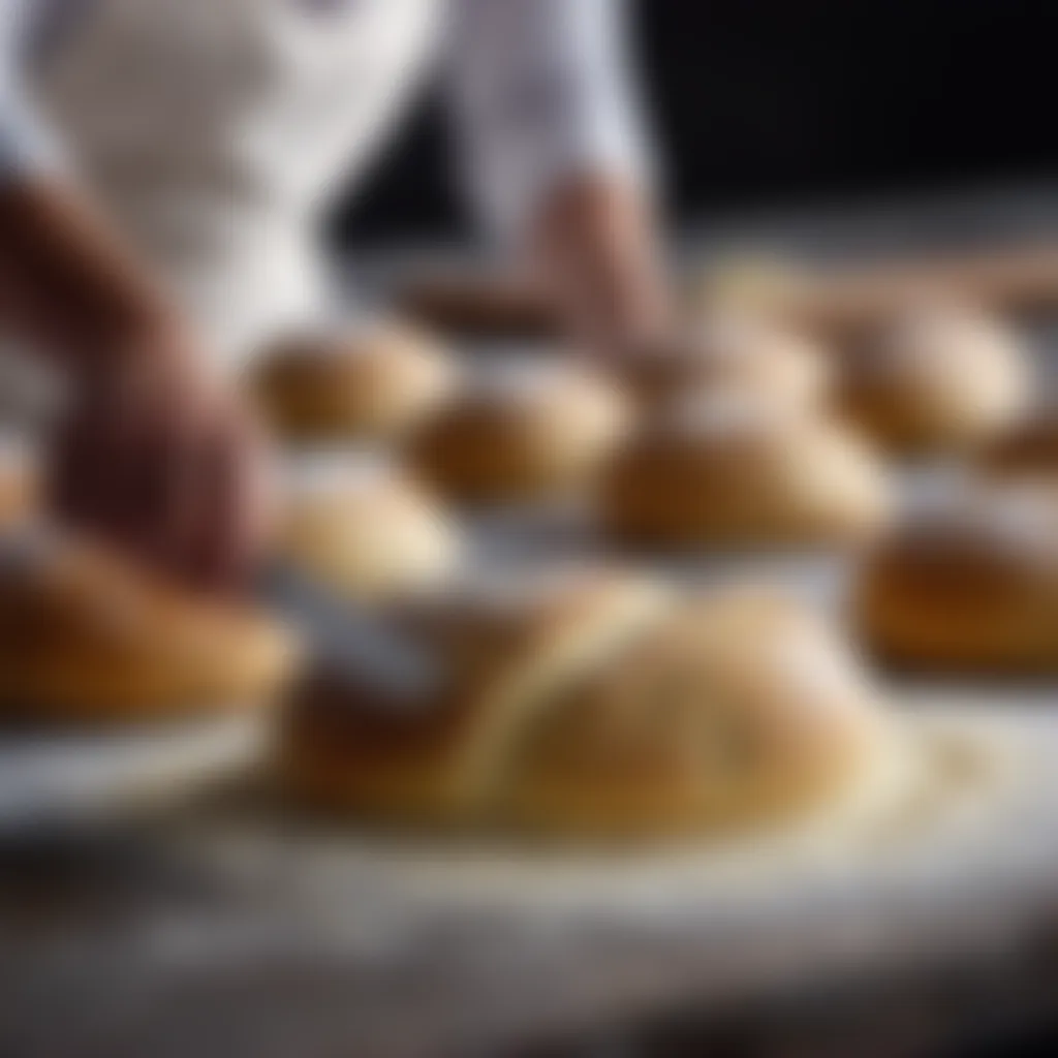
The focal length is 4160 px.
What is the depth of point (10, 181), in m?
1.68
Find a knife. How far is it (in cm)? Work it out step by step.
Pixel: (353, 641)
Edges: (260, 574), (434, 697)
Apparent span = sqrt((434 - 260)^2 + (697 - 574)^2) = 213 px
True span: about 8.0 cm
Depth = focal length * true span / apparent span = 4160 * 8.0 / 213 = 156.2 cm
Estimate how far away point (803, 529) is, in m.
1.93
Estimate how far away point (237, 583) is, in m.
1.67
